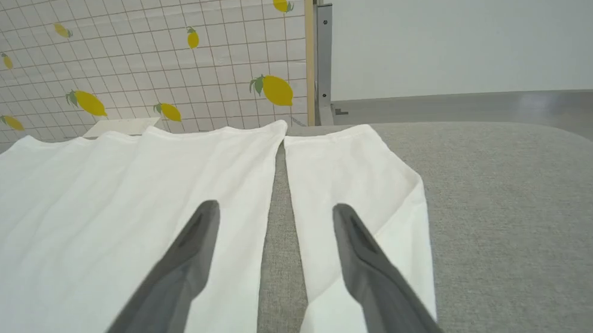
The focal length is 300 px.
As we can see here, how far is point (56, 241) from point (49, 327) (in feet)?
0.257

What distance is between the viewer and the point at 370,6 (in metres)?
0.859

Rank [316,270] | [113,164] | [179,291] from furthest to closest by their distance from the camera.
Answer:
[113,164], [316,270], [179,291]

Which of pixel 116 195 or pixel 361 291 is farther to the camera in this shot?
pixel 116 195

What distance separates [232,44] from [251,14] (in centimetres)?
8.8

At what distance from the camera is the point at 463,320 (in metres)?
0.161

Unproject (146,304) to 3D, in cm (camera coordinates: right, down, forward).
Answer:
(-3.4, 3.2, 6.3)

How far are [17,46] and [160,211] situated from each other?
95.1 cm

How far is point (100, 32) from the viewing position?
0.744 metres

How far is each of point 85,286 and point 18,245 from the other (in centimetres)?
9.2

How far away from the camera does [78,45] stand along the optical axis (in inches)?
30.06

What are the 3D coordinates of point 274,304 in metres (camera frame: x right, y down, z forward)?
(-0.013, 0.081, 0.168)

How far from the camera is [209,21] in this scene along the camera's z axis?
72.9 centimetres

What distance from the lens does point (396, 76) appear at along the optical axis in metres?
0.982

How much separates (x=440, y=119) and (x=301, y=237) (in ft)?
3.316

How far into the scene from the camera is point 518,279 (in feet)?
0.592

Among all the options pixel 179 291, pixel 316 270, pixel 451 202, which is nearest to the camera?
pixel 179 291

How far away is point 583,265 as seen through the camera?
0.619 ft

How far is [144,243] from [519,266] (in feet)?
0.819

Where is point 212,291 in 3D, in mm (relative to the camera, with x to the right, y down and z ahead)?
(-52, 78, 175)

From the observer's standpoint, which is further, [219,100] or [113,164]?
[219,100]

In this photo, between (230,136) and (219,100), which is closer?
(230,136)

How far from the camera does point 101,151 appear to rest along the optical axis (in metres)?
0.328
